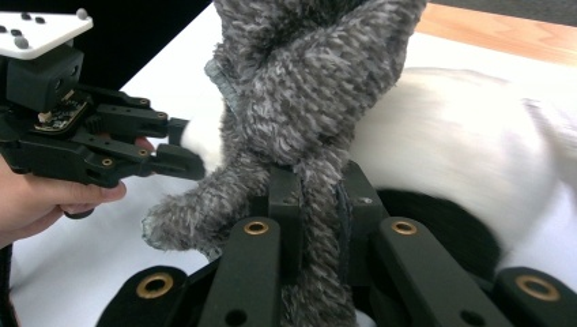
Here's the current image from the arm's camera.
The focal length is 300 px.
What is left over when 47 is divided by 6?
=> 5
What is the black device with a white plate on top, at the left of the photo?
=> It is a hand-held gripper.
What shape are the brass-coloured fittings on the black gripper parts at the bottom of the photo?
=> Round, like rings
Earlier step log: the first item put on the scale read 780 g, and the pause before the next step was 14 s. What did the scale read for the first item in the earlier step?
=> The scale read 780 g.
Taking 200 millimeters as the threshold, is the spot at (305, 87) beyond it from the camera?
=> No.
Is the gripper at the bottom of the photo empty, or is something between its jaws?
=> Something grey and furry is between its jaws.
